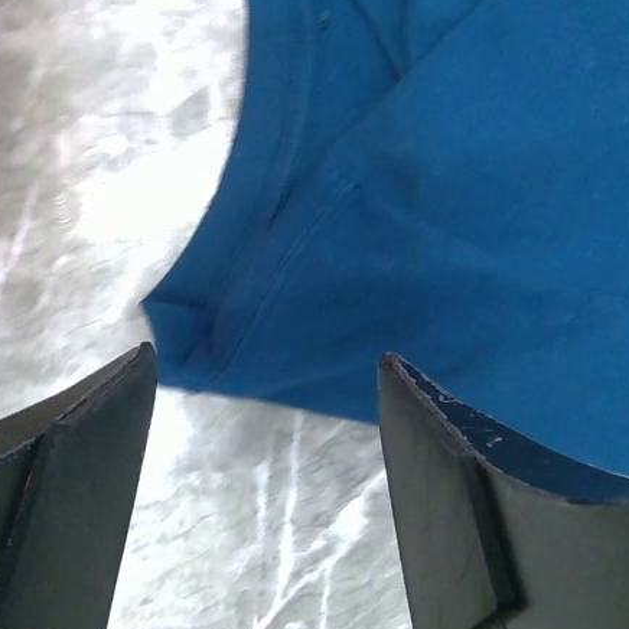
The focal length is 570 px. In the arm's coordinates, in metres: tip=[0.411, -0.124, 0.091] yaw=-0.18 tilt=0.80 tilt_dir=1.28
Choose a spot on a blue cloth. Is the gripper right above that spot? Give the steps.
Blue cloth: pixel (486, 178)
Going straight down, the gripper lands at: (254, 327)
Offset right in the picture ≈ 0.087 m
Offset up in the picture ≈ 0.059 m
Picture right, in the arm's axes = (cos(yaw), sin(yaw)) = (cos(-0.18), sin(-0.18)) = (0.984, -0.179)
Picture up, in the arm's axes = (-sin(yaw), cos(yaw)) = (0.179, 0.984)
Move = offset right × picture right + offset up × picture up = 0.087 × (0.984, -0.179) + 0.059 × (0.179, 0.984) = (0.096, 0.042) m
New position = tip + move = (0.411, -0.124) + (0.096, 0.042) = (0.507, -0.082) m
Length of the move = √(0.096² + 0.042²) = 0.105 m
Lined up (within 0.02 m)? 0.105 ≥ 0.02, so no
